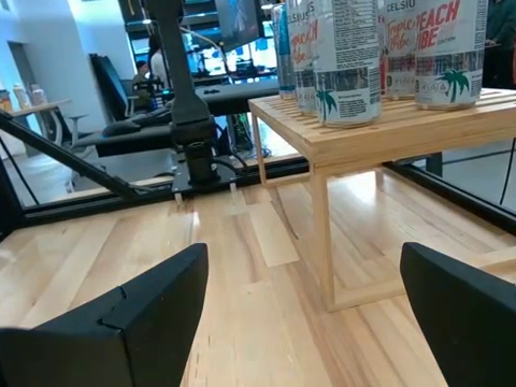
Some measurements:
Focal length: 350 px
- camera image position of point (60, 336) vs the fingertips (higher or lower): Lower.
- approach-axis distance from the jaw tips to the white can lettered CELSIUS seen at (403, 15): 31 cm.
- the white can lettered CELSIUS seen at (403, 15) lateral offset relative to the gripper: Right by 13 cm.
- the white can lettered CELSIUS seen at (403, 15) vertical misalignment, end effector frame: Up by 11 cm.
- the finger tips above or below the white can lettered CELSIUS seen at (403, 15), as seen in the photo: Below.
